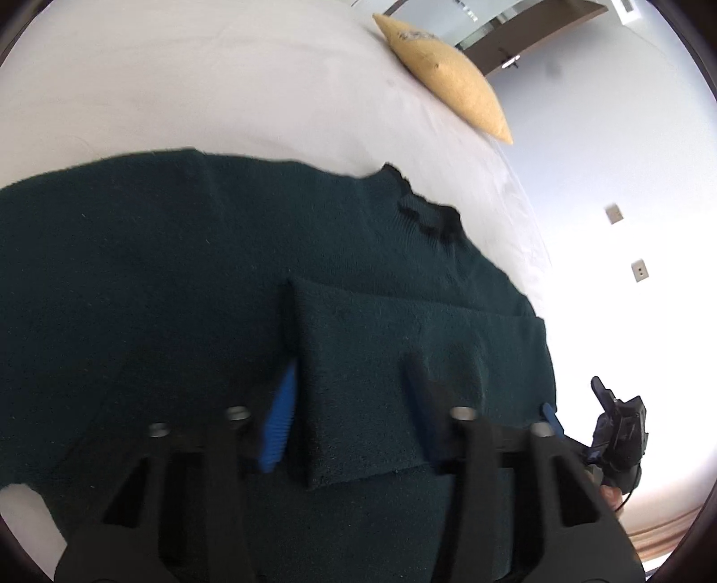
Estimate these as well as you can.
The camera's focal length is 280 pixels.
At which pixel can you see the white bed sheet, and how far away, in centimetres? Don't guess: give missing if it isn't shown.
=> (179, 90), 14.9 cm
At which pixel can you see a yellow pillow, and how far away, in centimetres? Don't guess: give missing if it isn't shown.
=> (448, 76), 46.3 cm
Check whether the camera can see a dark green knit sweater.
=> yes
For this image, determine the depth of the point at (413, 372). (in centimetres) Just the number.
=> 10.2
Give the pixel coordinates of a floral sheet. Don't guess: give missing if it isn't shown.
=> missing
